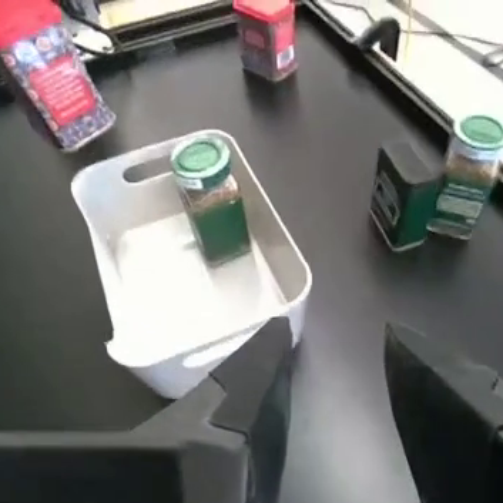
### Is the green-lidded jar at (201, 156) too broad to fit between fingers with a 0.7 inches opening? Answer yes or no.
yes

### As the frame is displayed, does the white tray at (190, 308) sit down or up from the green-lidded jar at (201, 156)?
down

